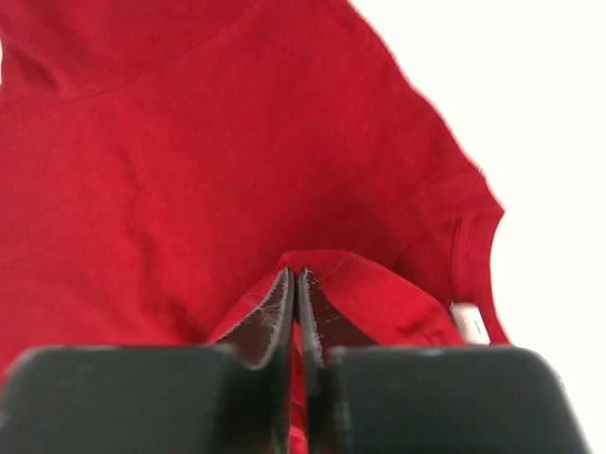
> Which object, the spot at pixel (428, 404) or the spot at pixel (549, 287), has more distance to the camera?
the spot at pixel (549, 287)
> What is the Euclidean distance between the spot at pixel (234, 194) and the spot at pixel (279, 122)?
approx 5.5 cm
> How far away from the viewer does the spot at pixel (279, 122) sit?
The camera is 22.9 cm from the spot at pixel (279, 122).
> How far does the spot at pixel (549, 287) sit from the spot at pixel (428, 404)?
The distance is about 25.7 cm.
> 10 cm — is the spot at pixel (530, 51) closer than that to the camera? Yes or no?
No.
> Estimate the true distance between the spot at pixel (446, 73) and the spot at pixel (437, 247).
They're about 10.5 cm apart.
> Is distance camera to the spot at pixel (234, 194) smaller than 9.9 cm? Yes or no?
No.
